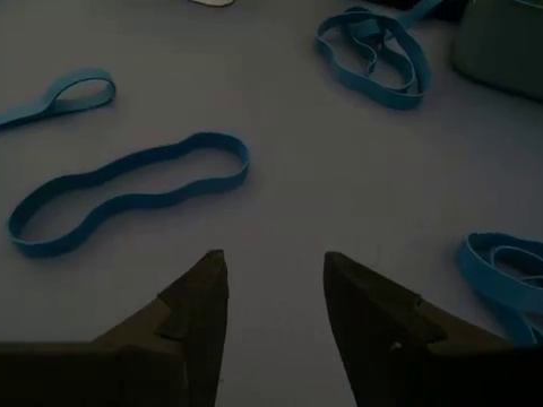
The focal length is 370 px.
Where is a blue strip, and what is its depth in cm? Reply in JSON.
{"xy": [203, 140], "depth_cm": 26.8}
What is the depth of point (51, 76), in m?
0.307
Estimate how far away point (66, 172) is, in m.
0.243
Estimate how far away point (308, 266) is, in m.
0.218
